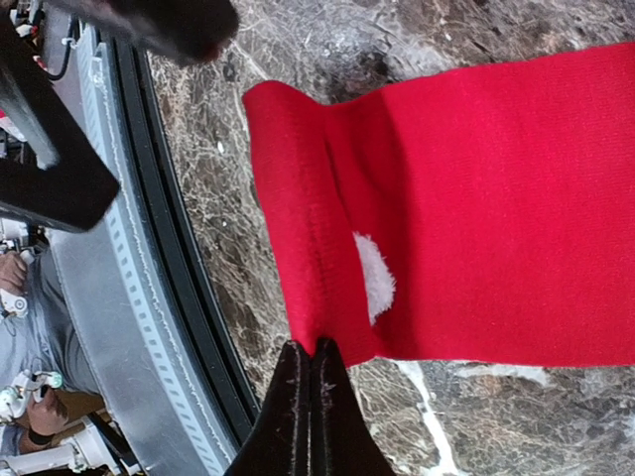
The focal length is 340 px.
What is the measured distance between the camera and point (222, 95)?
133 mm

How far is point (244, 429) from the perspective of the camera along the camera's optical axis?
0.184 meters

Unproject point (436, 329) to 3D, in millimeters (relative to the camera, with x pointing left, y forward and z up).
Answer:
(-36, 87, -25)

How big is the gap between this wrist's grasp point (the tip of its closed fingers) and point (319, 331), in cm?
0.9

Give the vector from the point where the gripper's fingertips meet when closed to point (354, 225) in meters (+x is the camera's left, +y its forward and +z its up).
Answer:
(-0.012, 0.012, 0.034)

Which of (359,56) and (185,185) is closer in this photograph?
(359,56)

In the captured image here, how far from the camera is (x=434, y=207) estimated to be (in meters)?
0.082

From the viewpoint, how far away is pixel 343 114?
91 mm

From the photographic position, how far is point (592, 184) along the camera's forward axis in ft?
0.187

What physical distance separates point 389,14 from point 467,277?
0.077m

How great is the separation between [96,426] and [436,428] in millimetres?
872

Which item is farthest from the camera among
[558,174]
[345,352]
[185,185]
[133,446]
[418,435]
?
[133,446]

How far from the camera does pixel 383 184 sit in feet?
0.293

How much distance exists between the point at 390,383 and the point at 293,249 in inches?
2.65

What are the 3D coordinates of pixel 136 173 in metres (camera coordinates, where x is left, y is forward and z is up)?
(0.112, 0.200, 0.043)

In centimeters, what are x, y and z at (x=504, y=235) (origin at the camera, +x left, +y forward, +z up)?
(-4.7, 7.2, 0.1)

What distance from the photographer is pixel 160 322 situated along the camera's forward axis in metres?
0.214

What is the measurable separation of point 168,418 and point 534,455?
29.3 centimetres

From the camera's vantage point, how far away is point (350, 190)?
9.2 cm

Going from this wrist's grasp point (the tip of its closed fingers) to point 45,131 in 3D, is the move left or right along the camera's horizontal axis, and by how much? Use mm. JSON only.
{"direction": "left", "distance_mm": 56}

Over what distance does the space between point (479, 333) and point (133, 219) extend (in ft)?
0.685

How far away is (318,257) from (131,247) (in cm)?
19.1

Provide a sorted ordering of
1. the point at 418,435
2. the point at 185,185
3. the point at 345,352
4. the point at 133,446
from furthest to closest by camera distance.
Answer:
the point at 133,446
the point at 185,185
the point at 418,435
the point at 345,352

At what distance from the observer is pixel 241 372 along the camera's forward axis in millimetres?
169

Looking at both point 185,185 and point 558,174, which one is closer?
point 558,174

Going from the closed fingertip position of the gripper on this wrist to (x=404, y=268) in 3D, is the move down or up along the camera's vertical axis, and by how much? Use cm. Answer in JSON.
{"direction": "up", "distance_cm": 2.2}

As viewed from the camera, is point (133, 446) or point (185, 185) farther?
point (133, 446)
